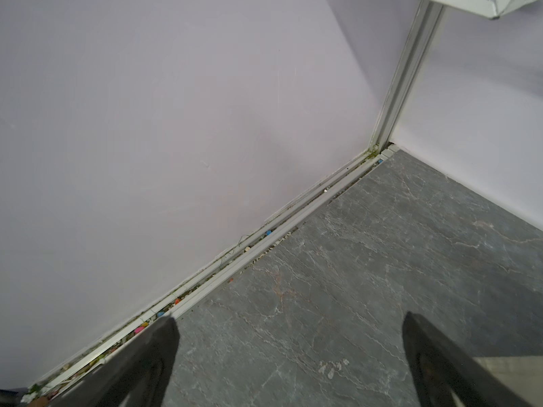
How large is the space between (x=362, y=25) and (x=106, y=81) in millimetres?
325

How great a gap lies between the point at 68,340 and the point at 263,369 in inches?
9.19

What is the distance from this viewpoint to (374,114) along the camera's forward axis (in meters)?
0.485

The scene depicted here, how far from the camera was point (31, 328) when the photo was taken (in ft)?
0.812

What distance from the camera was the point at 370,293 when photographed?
0.311 metres

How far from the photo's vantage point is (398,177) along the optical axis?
1.482ft

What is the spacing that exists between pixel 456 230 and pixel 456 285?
0.332 feet

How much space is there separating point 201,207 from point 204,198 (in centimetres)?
1.4

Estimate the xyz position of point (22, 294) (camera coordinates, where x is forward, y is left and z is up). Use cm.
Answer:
(22.2, 22.4, -7.7)

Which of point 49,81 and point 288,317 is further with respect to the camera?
point 288,317

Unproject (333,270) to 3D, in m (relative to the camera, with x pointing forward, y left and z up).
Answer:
(0.333, -0.092, -0.092)

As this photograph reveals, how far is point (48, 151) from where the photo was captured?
17.5cm

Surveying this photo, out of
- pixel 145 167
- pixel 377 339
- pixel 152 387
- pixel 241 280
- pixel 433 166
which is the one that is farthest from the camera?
pixel 433 166

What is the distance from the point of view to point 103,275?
0.876 ft

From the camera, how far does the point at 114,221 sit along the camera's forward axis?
0.240 meters

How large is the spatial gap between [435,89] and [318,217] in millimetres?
338

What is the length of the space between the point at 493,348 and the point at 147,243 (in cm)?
43.8

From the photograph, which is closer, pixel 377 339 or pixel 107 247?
pixel 107 247

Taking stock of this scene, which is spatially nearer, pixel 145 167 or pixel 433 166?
pixel 145 167

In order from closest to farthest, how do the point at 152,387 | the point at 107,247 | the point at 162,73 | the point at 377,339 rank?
1. the point at 152,387
2. the point at 162,73
3. the point at 107,247
4. the point at 377,339

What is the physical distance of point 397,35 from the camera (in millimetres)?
377

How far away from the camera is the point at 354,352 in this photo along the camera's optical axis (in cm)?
26.9

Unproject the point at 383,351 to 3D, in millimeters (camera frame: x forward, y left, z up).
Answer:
(268, -135, -166)
